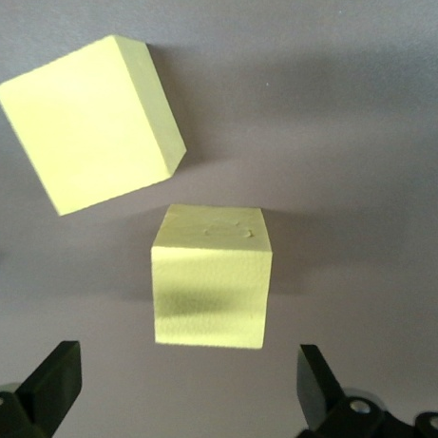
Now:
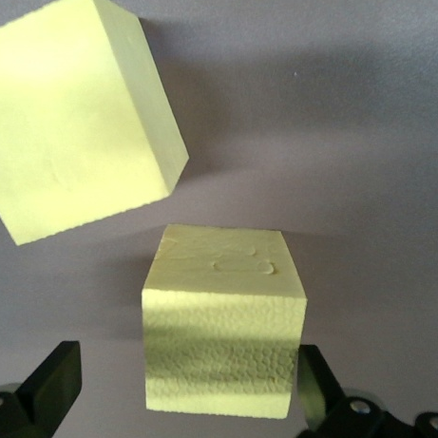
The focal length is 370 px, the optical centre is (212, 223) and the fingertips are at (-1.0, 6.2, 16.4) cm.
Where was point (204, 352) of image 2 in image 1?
[198, 295]
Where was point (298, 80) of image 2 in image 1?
[270, 88]
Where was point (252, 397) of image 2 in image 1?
[235, 331]
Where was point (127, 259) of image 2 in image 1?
[139, 233]
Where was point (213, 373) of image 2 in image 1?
[205, 312]
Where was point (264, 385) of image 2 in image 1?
[244, 320]
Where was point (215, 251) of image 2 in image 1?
[207, 222]
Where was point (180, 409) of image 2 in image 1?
[181, 341]
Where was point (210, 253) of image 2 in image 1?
[203, 223]
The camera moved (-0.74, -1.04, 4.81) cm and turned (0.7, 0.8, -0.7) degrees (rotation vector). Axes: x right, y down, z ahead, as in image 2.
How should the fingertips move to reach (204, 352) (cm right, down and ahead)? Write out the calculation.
In image 1: (198, 295)
Lens distortion: small
Without the rotation = (198, 295) rotated by (-0.7, -0.8, 0.7) degrees = (192, 300)
Disparity in y = 300 - 352 = -52 px
Pixels from centre = 300 - 223 = 77 px
Depth = (focal length * move down - pixels from centre * move ahead) / disparity = (370 * (-1.04) - 77 * 4.81) / (-52) = (-384.8 - 370.37) / (-52) = -755.17 / (-52) = 14.5 cm
Right of the camera = (x - centre x) * depth / focal length = (204 - 212) * 14.5 / 370 = -0.3 cm
Down from the camera = (y - centre y) * depth / focal length = (352 - 223) * 14.5 / 370 = 5.1 cm
From the fingertips = (right, down, depth) - fingertips = (-0.3, 5.1, 14.5) - (-1.0, 6.2, 16.4) = (0.7, -1.1, -1.9) cm
Is that point where the fingertips would close? maybe
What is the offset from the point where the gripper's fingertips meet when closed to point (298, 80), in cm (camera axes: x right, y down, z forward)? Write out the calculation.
In image 1: (270, 88)
Lens distortion: small
Without the rotation = (270, 88) rotated by (-0.7, -0.8, 0.7) degrees = (266, 94)
Disparity in x = 266 - 298 = -32 px
Pixels from centre = 266 - 212 = 54 px
Depth = (focal length * move right - pixels from centre * move ahead) / disparity = (370 * (-0.74) - 54 * 4.81) / (-32) = (-273.8 - 259.74) / (-32) = -533.54 / (-32) = 16.7 cm
Right of the camera = (x - centre x) * depth / focal length = (298 - 212) * 16.7 / 370 = 3.9 cm
Down from the camera = (y - centre y) * depth / focal length = (80 - 223) * 16.7 / 370 = -6.5 cm
From the fingertips = (right, down, depth) - fingertips = (3.9, -6.5, 16.7) - (-1.0, 6.2, 16.4) = (4.9, -12.7, 0.3) cm
Is that point where the fingertips would close? no
